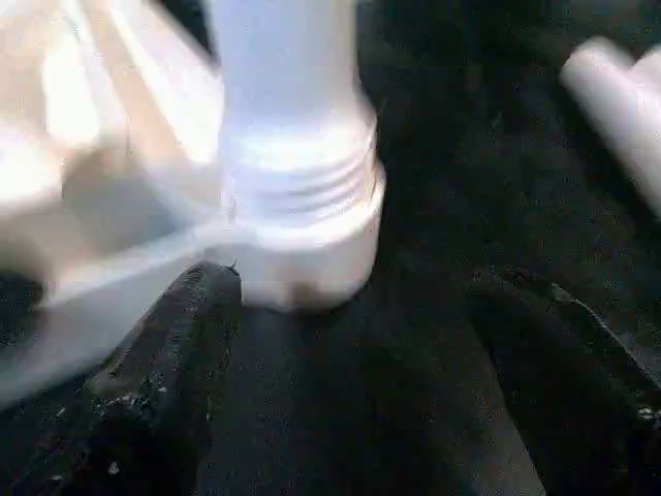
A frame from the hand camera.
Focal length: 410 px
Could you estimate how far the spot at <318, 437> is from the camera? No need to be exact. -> It's about 125 millimetres away.
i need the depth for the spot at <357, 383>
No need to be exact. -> Depth: 137 millimetres.
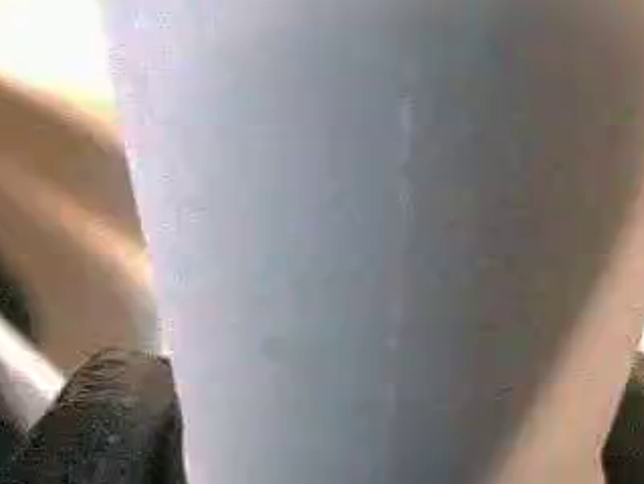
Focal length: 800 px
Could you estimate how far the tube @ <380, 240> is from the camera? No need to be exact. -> It's about 51 millimetres away.
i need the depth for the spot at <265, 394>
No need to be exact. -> Depth: 61 millimetres.
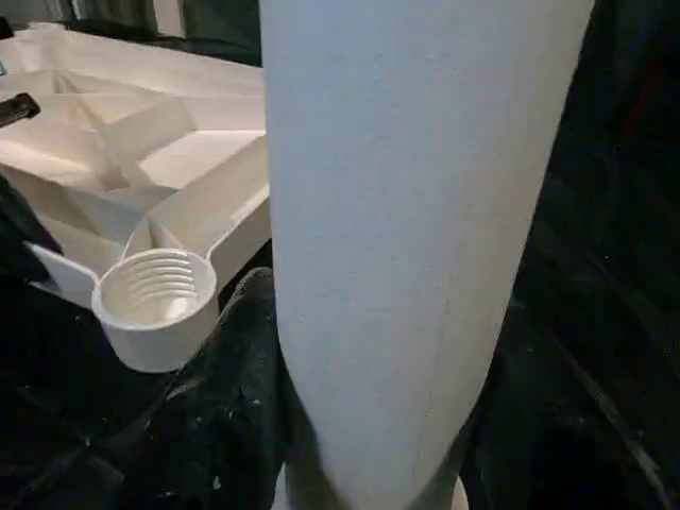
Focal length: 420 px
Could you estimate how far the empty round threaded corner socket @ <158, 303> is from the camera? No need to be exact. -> It's about 229 millimetres away.
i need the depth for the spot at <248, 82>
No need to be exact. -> Depth: 483 millimetres.
